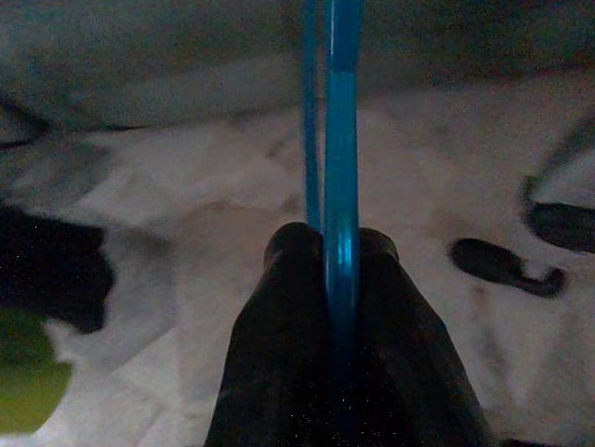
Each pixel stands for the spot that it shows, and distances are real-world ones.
line length the spot at pixel (210, 155) to the spot at pixel (504, 377) - 73.4 cm.
the spot at pixel (420, 306) z distance from camera - 6.5 cm.
distance between the spot at pixel (504, 383) and the spot at pixel (249, 134) - 70.4 cm.
